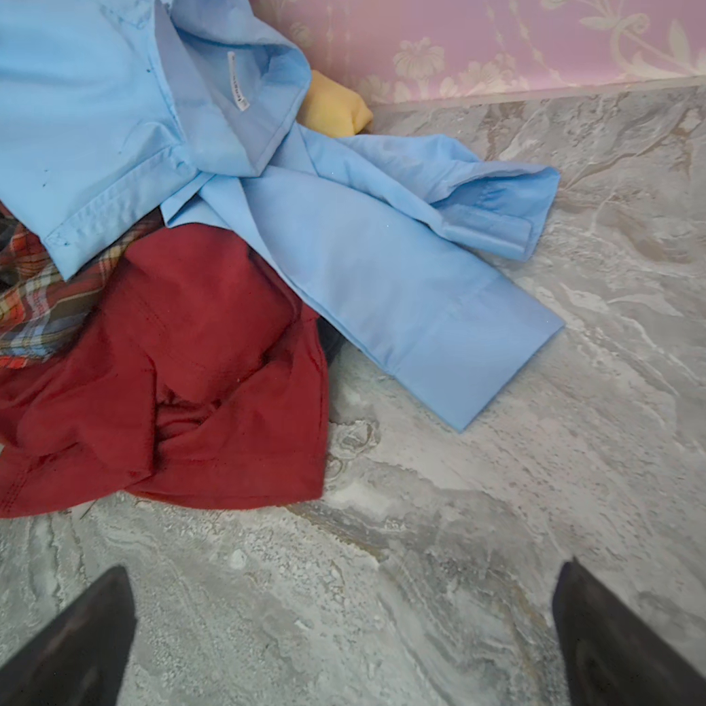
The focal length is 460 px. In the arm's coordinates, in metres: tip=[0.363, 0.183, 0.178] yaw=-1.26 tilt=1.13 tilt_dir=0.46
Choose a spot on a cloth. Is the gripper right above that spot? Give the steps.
Cloth: at (179, 411)
Going straight down, the gripper lands at: (436, 648)
Error right in the picture ≈ -0.160 m
Error up in the picture ≈ 0.134 m
Picture right, in the arm's axes = (cos(yaw), sin(yaw)) = (cos(-1.26), sin(-1.26)) = (0.306, -0.952)
Picture up, in the arm's axes = (-sin(yaw), cos(yaw)) = (0.952, 0.306)
Move = error right × picture right + error up × picture up = -0.160 × (0.306, -0.952) + 0.134 × (0.952, 0.306) = (0.079, 0.193) m
Target = tip + move = (0.363, 0.183) + (0.079, 0.193) = (0.442, 0.376) m
Distance to move = √(0.079² + 0.193²) = 0.209 m
Lined up (within 0.02 m)? 0.209 ≥ 0.02, so no
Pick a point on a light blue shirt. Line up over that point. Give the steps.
Light blue shirt: at (107, 77)
Going straight down, the gripper lands at: (436, 648)
Error right in the picture ≈ -0.159 m
Error up in the picture ≈ 0.297 m
Picture right, in the arm's axes = (cos(yaw), sin(yaw)) = (cos(-1.26), sin(-1.26)) = (0.306, -0.952)
Picture up, in the arm's axes = (-sin(yaw), cos(yaw)) = (0.952, 0.306)
Move = error right × picture right + error up × picture up = -0.159 × (0.306, -0.952) + 0.297 × (0.952, 0.306) = (0.234, 0.242) m
Target = tip + move = (0.363, 0.183) + (0.234, 0.242) = (0.597, 0.425) m
Distance to move = √(0.234² + 0.242²) = 0.337 m
Already lined up (within 0.02 m)? 0.337 ≥ 0.02, so no
